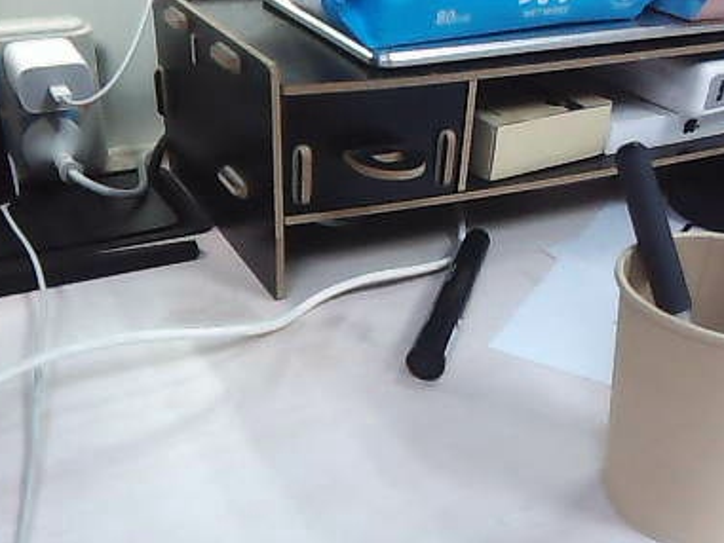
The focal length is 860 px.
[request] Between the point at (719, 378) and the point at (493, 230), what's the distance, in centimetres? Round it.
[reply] Somewhere around 27 centimetres.
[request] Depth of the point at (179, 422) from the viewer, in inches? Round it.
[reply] Maybe 14 inches.
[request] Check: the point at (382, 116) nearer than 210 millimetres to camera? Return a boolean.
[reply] false
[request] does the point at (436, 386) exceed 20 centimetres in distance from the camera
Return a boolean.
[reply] true
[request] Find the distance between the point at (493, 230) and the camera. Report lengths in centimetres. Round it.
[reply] About 52 centimetres.
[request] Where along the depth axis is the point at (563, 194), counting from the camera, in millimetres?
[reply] I'd say 578 millimetres.
